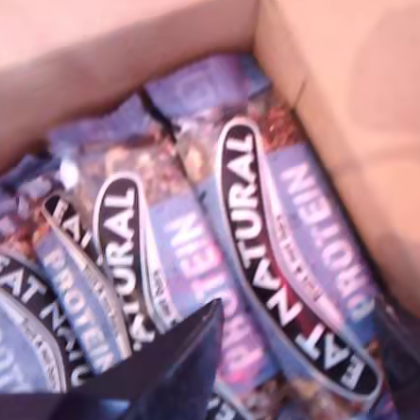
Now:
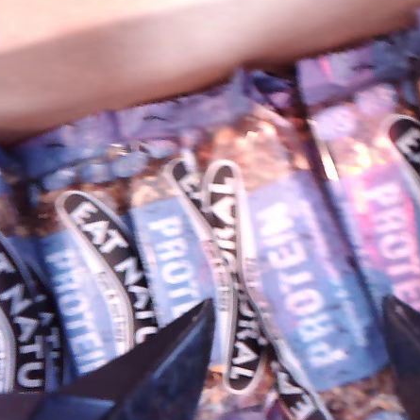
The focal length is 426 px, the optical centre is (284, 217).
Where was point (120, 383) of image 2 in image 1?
on the gripper
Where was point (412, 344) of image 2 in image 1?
on the gripper
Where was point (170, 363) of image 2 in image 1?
on the gripper
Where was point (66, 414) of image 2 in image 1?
on the gripper
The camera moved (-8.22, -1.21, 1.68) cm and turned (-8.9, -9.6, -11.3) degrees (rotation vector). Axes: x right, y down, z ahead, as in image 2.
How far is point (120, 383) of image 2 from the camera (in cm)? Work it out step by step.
Match in image 1: it moves with the camera, so can't triangulate
Depth by eye: about 8.3 cm
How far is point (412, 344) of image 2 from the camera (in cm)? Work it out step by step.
Match in image 1: it moves with the camera, so can't triangulate
Depth by eye: about 10.6 cm
